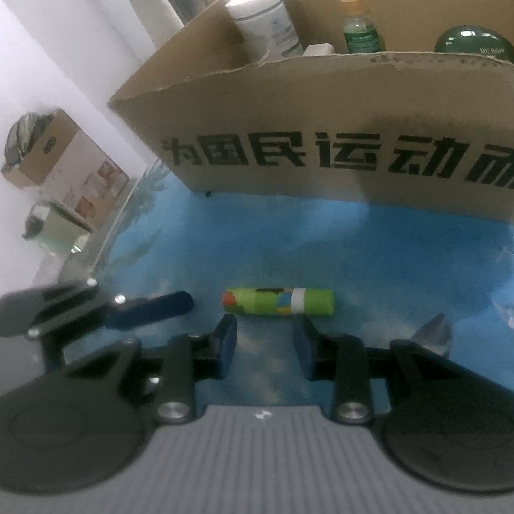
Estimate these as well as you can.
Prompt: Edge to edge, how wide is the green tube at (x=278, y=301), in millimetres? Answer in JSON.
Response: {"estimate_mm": 16}

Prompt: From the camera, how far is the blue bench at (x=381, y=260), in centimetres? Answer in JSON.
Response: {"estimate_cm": 17.2}

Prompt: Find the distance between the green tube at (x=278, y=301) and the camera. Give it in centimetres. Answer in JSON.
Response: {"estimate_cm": 17.0}

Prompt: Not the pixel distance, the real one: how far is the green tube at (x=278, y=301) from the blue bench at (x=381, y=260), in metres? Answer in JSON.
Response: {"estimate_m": 0.065}

